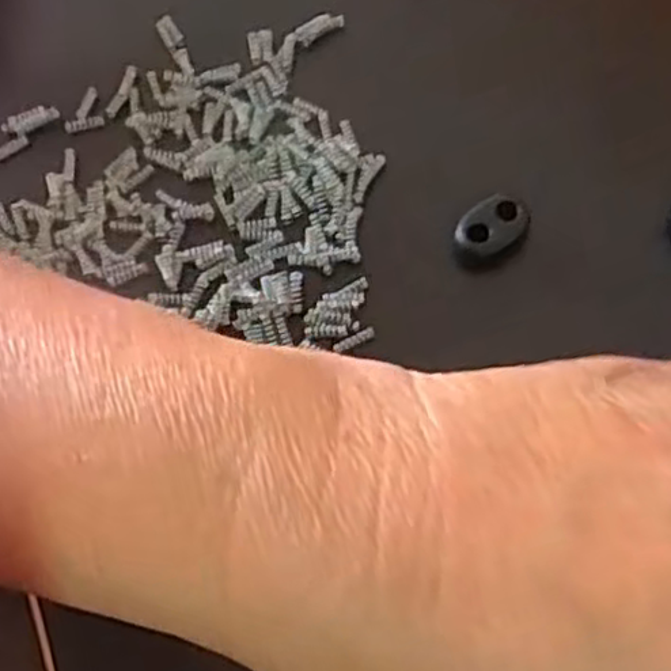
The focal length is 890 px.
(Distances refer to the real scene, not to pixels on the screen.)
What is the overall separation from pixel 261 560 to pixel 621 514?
0.185 feet

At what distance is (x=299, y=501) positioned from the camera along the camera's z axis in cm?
13.9

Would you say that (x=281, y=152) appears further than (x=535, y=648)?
Yes

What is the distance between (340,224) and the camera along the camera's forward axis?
0.248m

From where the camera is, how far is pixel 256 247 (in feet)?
0.820

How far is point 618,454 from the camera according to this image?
144 mm

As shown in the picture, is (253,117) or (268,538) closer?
(268,538)

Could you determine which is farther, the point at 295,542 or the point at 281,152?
the point at 281,152

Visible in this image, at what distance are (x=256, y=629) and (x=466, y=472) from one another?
42 mm

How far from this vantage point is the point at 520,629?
0.431 feet

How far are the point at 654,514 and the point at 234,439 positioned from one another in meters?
0.067

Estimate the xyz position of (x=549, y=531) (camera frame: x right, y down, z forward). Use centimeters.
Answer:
(3.3, 3.0, 13.6)

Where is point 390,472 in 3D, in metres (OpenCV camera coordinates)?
(0.009, 0.022, 0.144)

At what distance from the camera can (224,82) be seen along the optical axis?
275 millimetres

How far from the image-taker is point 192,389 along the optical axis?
148mm

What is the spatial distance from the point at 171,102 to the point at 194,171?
0.089 feet

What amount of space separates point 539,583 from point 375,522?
27 millimetres

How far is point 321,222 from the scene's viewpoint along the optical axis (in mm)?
249

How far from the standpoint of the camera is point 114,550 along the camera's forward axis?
0.143 meters

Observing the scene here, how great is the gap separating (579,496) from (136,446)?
71mm

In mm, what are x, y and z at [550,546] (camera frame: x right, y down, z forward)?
(33, 32, 135)
